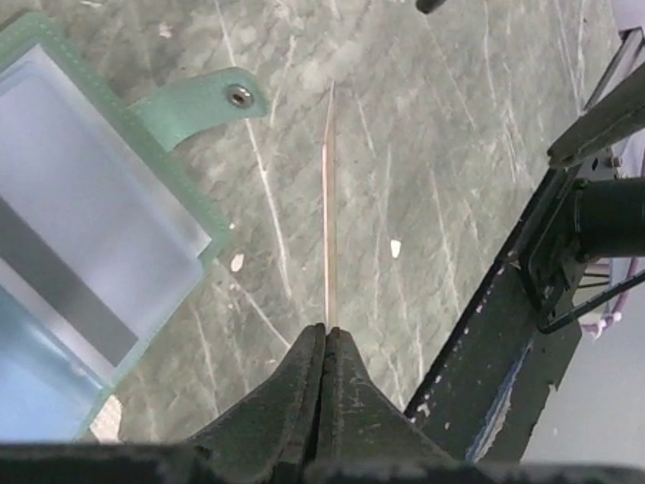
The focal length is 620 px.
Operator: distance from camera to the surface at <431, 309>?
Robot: 14.1 inches from the camera.
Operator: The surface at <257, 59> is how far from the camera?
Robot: 10.9 inches, roughly.
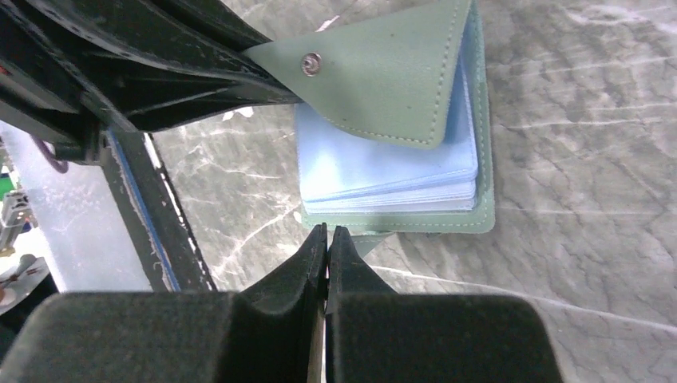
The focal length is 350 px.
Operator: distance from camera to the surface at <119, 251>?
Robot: 16.3 inches from the camera.
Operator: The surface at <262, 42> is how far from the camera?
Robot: 5.9 inches, roughly.
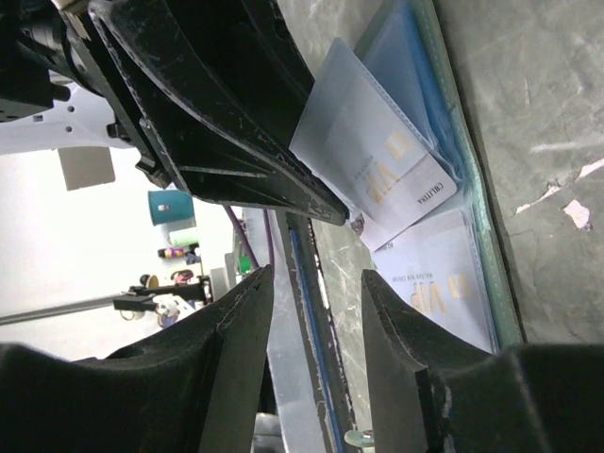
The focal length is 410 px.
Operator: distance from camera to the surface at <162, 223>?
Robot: 114.1 inches from the camera.
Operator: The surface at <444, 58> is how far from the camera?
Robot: 5.5 inches, roughly.
